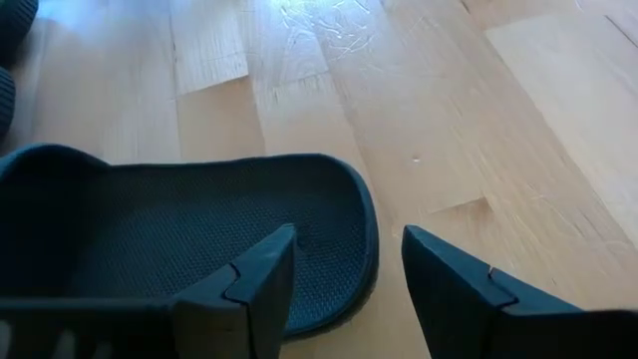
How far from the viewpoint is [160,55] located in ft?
0.69

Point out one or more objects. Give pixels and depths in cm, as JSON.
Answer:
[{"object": "slide", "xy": [199, 239], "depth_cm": 13.9}]

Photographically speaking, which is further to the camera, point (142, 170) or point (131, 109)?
point (131, 109)

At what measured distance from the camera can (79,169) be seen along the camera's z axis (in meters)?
0.14

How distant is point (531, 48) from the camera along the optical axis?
178 millimetres

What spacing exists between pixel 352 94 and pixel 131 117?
132mm

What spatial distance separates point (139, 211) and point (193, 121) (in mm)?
63

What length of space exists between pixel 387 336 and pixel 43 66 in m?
0.27

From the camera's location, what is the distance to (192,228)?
5.55 inches

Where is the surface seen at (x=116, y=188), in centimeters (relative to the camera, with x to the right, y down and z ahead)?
(-9.6, 0.3, 15.0)

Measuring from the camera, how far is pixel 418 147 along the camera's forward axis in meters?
0.16

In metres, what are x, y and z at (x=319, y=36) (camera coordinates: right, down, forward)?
(-0.001, -0.091, 0.199)

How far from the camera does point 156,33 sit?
21.8 cm

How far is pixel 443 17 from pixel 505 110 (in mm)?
73

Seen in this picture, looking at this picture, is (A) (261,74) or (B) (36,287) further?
(A) (261,74)

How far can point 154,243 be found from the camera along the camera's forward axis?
0.14 meters

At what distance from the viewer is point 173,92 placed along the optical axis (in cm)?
19.5

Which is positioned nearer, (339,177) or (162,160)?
(339,177)
